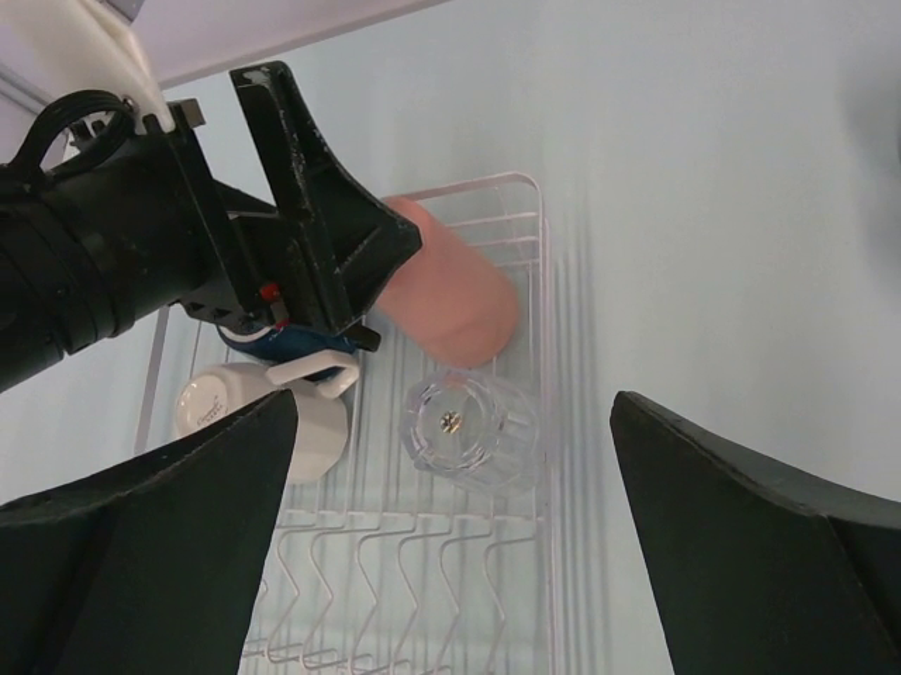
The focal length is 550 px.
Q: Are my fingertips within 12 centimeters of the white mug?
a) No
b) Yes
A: a)
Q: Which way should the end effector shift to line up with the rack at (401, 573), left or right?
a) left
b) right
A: a)
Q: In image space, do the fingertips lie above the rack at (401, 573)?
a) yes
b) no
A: a)
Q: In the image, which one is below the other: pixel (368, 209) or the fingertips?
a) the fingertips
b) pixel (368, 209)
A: a)
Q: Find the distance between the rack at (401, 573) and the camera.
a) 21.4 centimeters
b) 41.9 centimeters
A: b)
